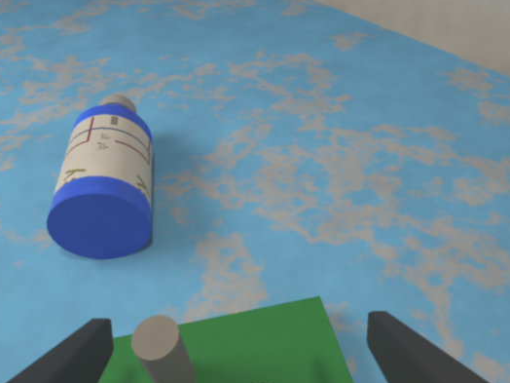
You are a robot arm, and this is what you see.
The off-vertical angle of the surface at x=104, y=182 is 70 deg.
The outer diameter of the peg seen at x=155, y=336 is 0.017 m.
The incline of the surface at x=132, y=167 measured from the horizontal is 51 deg.
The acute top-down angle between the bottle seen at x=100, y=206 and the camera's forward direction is 10 deg.
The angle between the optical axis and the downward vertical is 47 deg.
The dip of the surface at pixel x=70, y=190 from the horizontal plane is 17 deg.
